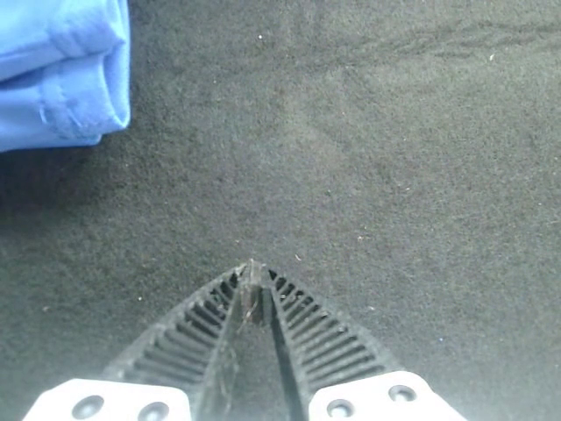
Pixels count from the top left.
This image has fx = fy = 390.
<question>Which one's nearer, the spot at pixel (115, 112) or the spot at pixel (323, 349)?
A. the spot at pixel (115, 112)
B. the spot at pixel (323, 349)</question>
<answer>B.</answer>
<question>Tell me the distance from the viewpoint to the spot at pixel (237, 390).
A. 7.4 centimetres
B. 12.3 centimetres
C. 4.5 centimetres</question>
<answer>B.</answer>
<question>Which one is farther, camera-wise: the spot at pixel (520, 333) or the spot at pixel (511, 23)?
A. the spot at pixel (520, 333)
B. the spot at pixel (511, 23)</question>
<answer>B.</answer>
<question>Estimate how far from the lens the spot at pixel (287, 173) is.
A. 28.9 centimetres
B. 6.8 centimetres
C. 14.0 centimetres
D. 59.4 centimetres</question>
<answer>C.</answer>
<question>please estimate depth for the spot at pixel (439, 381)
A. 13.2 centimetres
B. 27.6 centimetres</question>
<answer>A.</answer>
